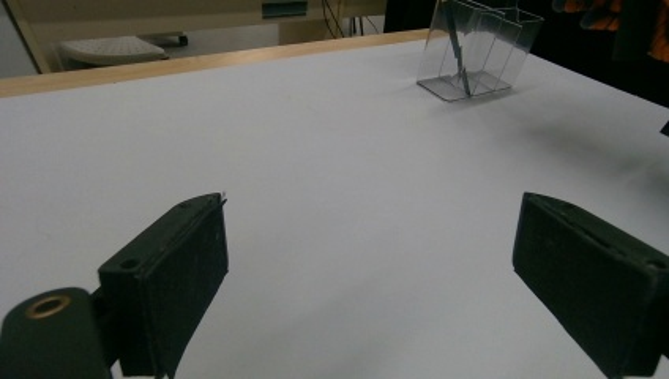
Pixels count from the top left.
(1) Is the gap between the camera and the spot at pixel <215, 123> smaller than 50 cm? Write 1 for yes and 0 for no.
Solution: 1
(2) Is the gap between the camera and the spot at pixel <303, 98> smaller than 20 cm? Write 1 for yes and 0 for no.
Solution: 0
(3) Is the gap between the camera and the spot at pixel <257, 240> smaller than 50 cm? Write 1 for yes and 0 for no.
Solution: 1
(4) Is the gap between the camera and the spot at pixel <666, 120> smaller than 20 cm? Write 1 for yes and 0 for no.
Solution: 0
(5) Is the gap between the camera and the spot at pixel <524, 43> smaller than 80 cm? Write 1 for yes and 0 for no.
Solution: 1
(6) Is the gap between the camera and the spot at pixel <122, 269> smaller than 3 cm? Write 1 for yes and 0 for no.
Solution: 0
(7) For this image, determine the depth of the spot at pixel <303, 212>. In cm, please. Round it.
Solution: 24 cm.
